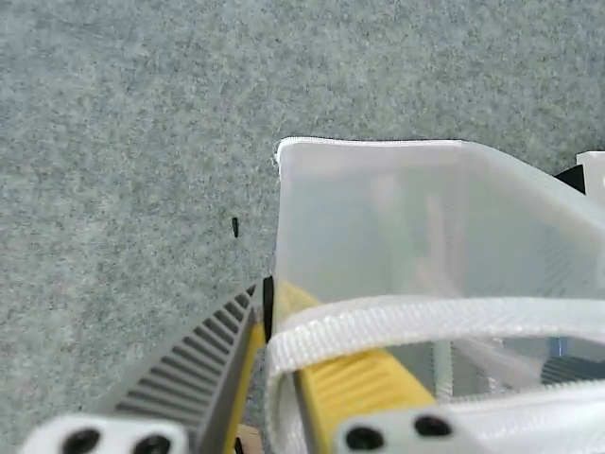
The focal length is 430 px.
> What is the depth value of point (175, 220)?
26 centimeters
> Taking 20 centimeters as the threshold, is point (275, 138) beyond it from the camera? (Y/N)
Y
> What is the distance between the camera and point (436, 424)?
6 centimeters
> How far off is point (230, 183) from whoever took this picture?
27 centimeters
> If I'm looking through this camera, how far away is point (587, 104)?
33 centimeters
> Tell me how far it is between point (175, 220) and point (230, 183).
4 centimeters
